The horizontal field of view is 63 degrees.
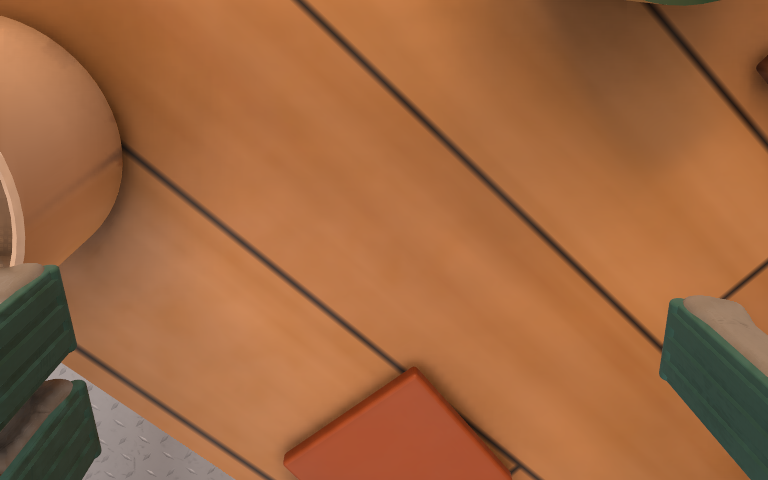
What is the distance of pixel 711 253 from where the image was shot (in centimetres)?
24.6

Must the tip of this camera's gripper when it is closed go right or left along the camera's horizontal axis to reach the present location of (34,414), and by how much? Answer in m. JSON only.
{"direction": "left", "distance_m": 0.064}

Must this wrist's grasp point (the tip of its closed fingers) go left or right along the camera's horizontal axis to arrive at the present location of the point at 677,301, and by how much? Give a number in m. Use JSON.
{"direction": "right", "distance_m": 0.061}

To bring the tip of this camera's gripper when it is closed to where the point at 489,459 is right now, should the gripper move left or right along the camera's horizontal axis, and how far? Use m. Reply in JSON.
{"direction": "right", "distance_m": 0.047}

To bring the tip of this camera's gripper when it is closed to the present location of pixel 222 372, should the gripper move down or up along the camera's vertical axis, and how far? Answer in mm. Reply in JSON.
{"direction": "down", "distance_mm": 32}

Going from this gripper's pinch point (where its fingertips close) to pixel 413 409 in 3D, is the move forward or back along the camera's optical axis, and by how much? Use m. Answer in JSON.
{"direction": "forward", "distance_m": 0.127}

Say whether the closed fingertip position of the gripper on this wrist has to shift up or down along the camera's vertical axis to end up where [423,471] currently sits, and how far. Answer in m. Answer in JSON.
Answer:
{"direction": "down", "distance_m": 0.077}

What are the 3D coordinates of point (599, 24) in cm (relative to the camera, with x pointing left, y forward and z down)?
(-7.3, 21.4, -7.3)

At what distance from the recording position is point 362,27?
212 mm

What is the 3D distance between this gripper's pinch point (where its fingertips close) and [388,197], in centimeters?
11.0

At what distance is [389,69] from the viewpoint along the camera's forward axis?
0.712ft

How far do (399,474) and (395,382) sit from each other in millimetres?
44

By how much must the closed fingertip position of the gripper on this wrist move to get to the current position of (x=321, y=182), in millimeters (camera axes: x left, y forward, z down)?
(21, 100, -44)

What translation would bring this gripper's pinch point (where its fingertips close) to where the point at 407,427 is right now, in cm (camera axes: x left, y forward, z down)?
(-1.2, 13.0, 5.5)

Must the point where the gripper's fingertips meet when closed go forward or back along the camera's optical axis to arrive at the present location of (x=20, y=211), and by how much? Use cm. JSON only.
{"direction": "forward", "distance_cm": 2.2}

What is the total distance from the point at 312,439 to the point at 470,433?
6.7 centimetres

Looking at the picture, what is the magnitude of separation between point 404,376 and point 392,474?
0.05 meters

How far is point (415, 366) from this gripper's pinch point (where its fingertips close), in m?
0.13

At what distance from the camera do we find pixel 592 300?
9.91 inches

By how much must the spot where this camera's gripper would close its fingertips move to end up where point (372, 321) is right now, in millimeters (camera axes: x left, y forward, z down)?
(3, 121, 10)
